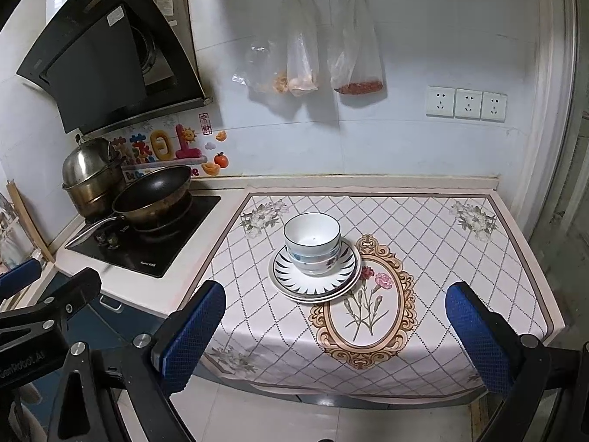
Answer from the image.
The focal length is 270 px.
What gripper opening do I need for the bowl near (309, 233)?
(1) 11.5 centimetres
(2) 5.4 centimetres
Answer: (1) 11.5 centimetres
Please report the distance between the lens and the dark frying pan near (142, 216).
(1) 63.8 centimetres
(2) 126.9 centimetres
(3) 502.5 centimetres
(4) 252.6 centimetres
Answer: (1) 63.8 centimetres
How far into the scene is the white plate near (304, 288), counting from the camera?
(1) 116.5 centimetres
(2) 53.7 centimetres
(3) 24.7 centimetres
(4) 11.4 centimetres
Answer: (2) 53.7 centimetres
